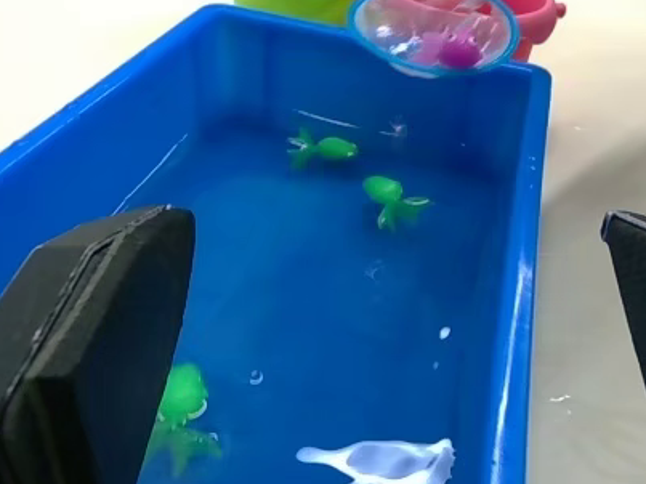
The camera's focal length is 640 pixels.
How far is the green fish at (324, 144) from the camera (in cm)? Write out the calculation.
Actual span ≈ 3.5 cm
Edge pixels: (289, 150), (349, 141)
Apparent span = √((349 - 289)² + (150 - 141)²) = 61 px
Depth = focal length × actual span / apparent span = 640 × 3.5 / 61 = 36.7 cm
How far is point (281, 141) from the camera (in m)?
0.373
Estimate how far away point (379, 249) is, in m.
0.307
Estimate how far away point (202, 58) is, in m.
0.346
